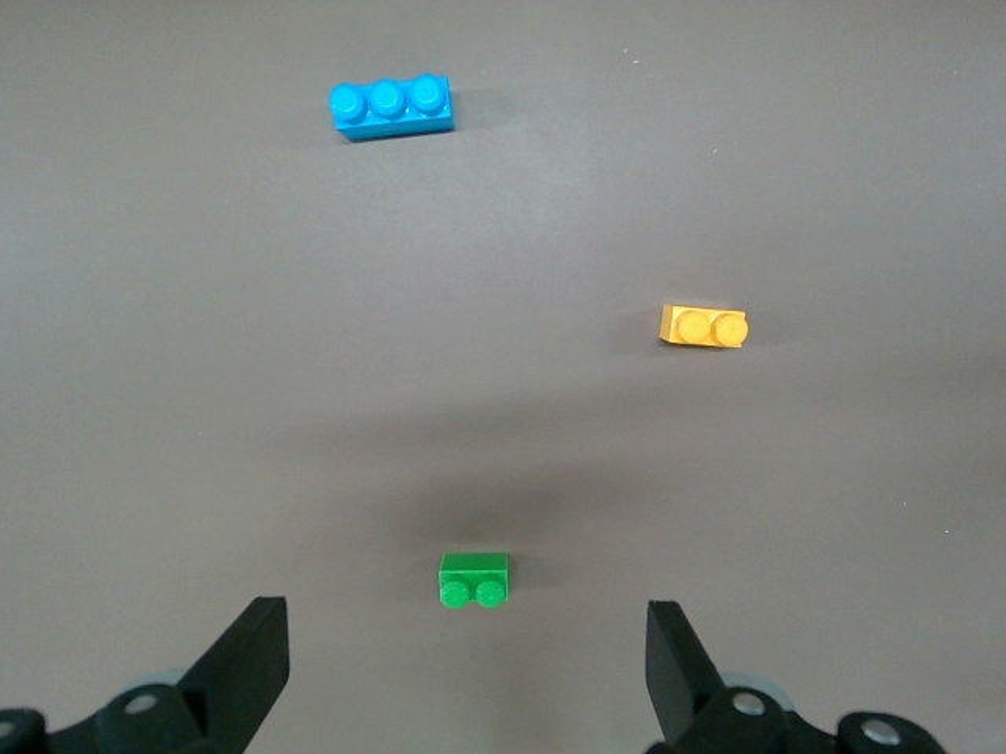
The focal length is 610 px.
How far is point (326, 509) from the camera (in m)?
0.584
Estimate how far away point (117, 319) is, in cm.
54.8
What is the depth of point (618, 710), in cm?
62.7
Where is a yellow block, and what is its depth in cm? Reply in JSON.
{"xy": [686, 325], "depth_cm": 50.6}
